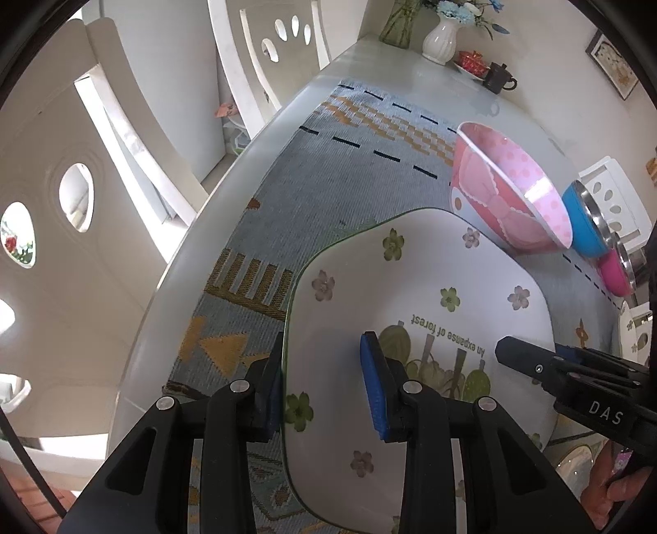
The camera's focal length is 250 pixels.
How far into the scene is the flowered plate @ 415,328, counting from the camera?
14.1 cm.
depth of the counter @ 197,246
14.2 cm.
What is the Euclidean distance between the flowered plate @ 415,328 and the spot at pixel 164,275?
15.6 cm.
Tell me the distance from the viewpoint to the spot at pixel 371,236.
13.5 cm.
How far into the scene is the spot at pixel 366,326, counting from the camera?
13.2 cm.
